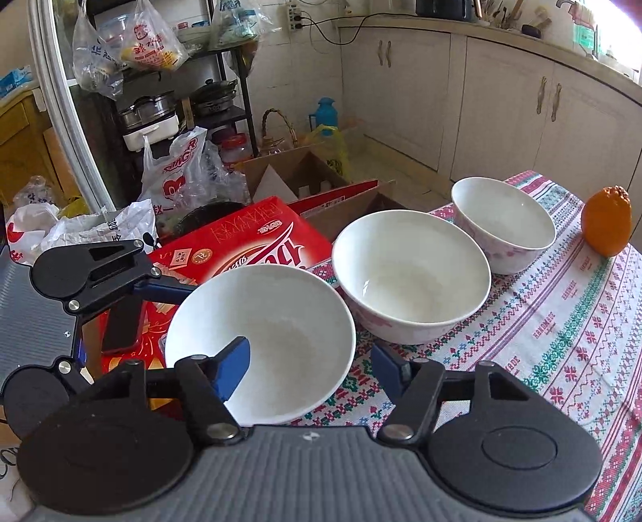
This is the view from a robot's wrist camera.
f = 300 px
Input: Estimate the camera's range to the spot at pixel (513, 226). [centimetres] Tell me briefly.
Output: Approximately 25.5 centimetres.
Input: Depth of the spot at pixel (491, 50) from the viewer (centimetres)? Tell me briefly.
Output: About 69.2 centimetres.
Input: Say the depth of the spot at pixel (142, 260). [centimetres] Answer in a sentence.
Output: It's 18.1 centimetres away.
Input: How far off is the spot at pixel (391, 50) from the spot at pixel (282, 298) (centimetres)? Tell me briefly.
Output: ~148.0 centimetres
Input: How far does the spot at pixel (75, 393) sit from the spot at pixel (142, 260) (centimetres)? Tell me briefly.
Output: 10.2 centimetres or so.
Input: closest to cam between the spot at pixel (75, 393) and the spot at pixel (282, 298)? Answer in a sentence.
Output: Pretty sure it's the spot at pixel (75, 393).
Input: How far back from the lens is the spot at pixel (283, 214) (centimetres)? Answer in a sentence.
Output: Its depth is about 56.9 centimetres.
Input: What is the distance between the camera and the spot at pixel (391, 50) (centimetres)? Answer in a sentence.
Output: The camera is 109.5 centimetres from the spot at pixel (391, 50).
